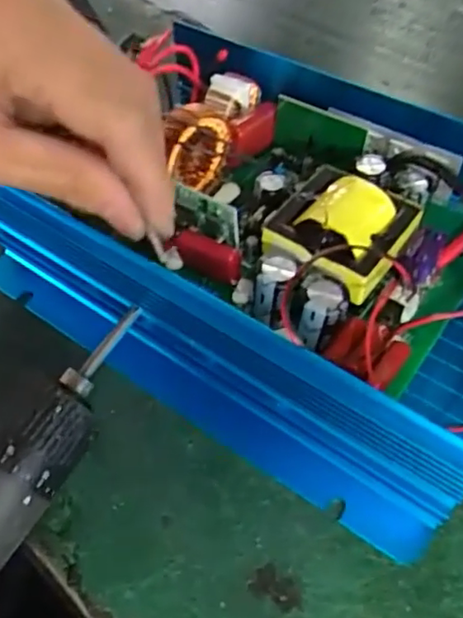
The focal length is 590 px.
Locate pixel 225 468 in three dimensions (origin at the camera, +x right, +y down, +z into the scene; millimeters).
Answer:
(-2, 57, 209)

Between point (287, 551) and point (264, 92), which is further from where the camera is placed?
point (264, 92)

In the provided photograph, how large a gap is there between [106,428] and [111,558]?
1.84 inches

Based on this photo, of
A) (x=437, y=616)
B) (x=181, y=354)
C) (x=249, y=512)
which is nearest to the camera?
(x=437, y=616)

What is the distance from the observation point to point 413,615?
0.589ft

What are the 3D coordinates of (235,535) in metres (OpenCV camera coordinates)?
(0.001, 0.076, 0.196)

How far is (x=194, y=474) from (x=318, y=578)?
5.4cm

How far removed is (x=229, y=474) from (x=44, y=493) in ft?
0.206

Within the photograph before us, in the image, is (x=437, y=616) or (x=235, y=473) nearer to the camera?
(x=437, y=616)

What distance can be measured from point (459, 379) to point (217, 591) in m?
0.114

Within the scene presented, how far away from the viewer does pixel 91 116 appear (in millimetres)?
173

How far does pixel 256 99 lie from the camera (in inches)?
10.86

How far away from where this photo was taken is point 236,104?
10.62 inches

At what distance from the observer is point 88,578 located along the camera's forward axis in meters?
0.190

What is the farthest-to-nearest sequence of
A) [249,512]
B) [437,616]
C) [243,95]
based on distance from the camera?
1. [243,95]
2. [249,512]
3. [437,616]

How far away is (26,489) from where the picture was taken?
0.593ft

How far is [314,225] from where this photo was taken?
20.9cm

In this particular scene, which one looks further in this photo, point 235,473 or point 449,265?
point 449,265

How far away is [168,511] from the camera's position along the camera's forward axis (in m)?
0.202

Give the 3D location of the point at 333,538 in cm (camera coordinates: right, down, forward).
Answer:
(3.3, 7.6, 19.4)

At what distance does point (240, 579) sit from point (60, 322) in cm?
12.7

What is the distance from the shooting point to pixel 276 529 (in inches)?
7.74

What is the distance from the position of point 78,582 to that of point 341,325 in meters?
0.122
